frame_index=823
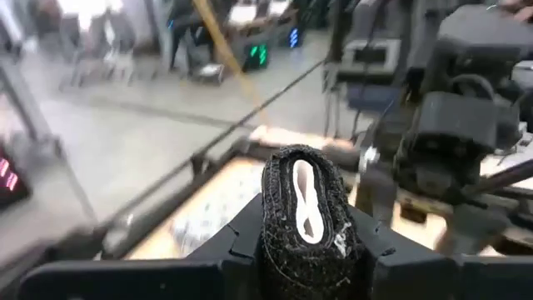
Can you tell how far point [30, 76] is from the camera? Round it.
13 ft
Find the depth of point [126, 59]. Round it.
15 ft
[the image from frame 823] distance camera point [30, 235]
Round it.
5 ft
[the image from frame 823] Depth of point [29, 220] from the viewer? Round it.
6 ft
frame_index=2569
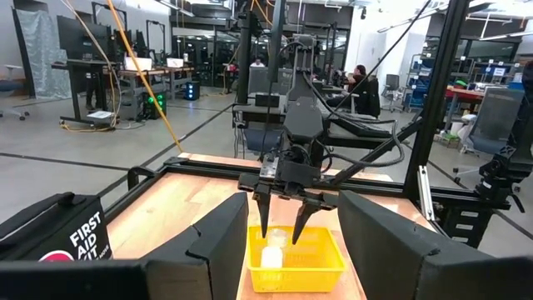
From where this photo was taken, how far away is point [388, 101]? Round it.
17 ft
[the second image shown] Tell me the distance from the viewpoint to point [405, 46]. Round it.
16 ft
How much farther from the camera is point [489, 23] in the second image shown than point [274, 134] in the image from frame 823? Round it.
13 ft
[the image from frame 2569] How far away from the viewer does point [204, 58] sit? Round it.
18 ft
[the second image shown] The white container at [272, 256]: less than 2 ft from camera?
Yes
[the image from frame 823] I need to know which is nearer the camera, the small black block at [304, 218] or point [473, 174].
The small black block at [304, 218]
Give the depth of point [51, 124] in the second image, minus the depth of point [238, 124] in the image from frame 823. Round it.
3 ft
